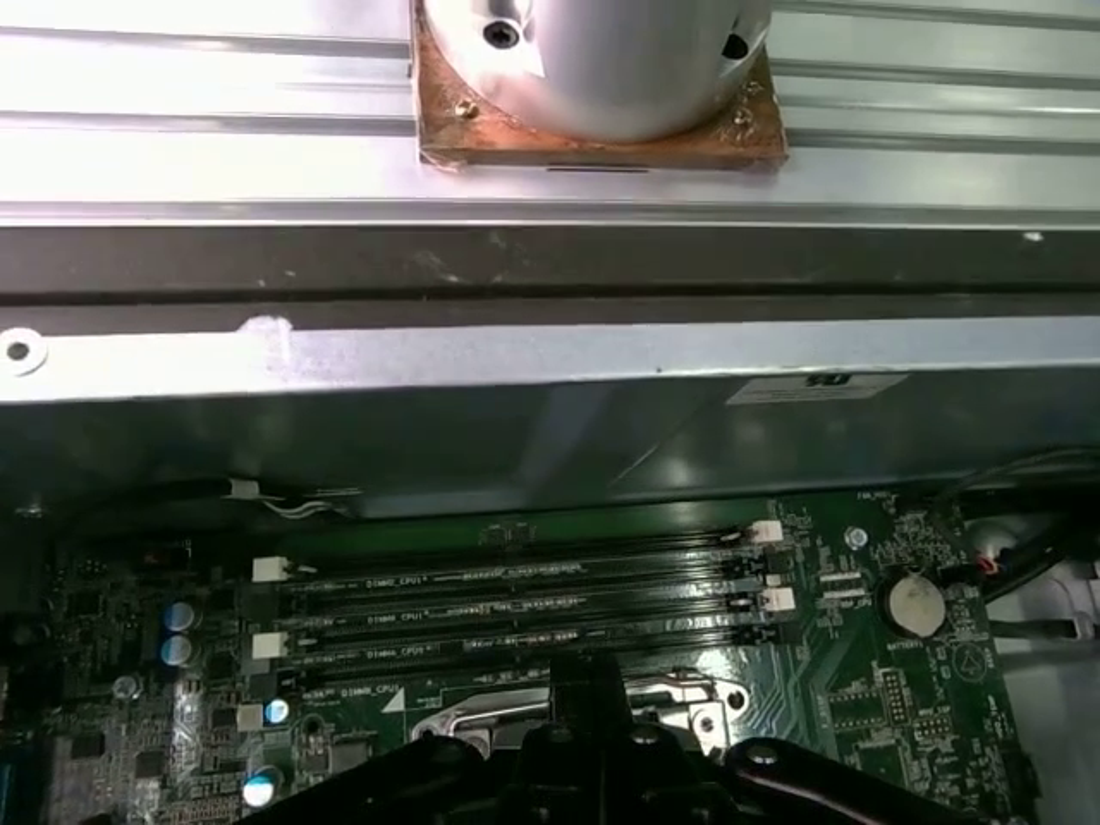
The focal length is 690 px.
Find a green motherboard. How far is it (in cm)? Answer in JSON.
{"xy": [293, 657], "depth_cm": 18.6}
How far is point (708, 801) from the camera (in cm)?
9.1
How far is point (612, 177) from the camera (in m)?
0.285
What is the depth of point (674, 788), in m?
0.096
